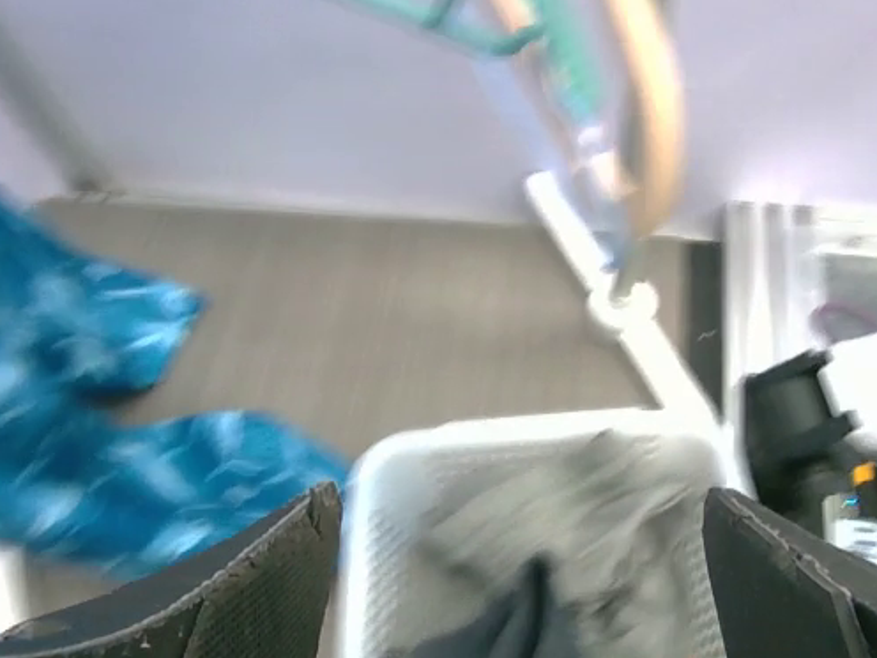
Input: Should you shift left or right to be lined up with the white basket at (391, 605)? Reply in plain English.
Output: Looks like left.
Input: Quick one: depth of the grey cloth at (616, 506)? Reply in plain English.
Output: 45.9 cm, roughly.
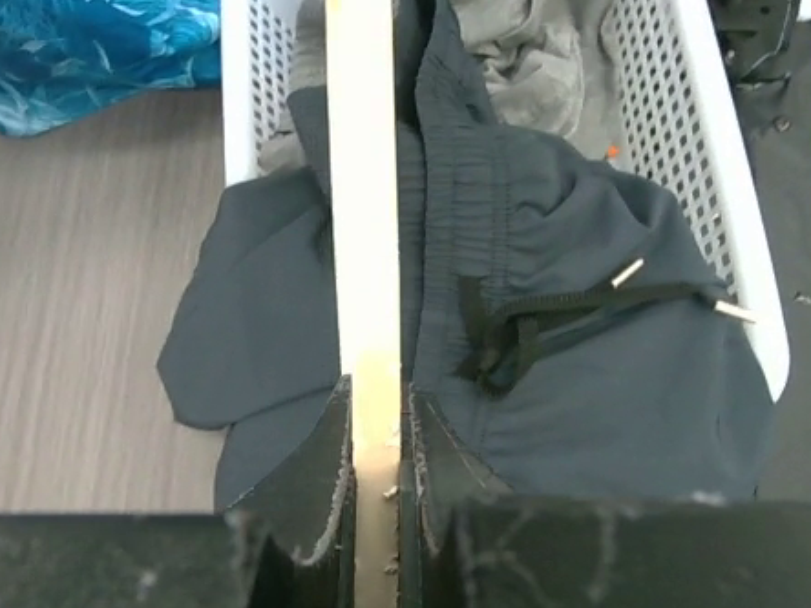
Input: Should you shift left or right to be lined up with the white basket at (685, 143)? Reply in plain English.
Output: Looks like right.
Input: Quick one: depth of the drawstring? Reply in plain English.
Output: 31.8 cm, roughly.
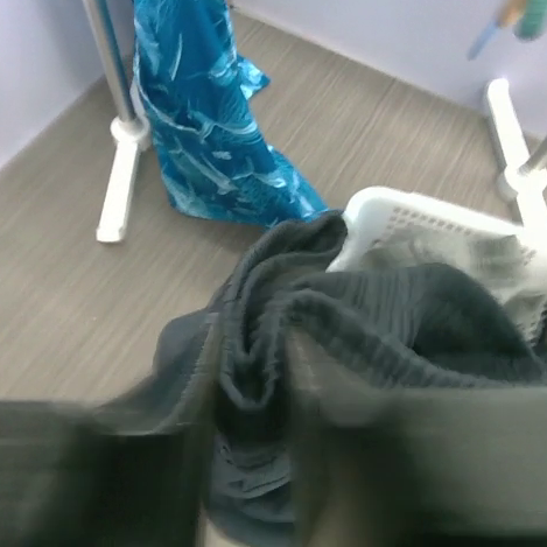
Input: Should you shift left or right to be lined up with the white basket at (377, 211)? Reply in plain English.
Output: Looks like right.
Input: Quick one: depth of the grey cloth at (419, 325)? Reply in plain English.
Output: 21.2 cm, roughly.
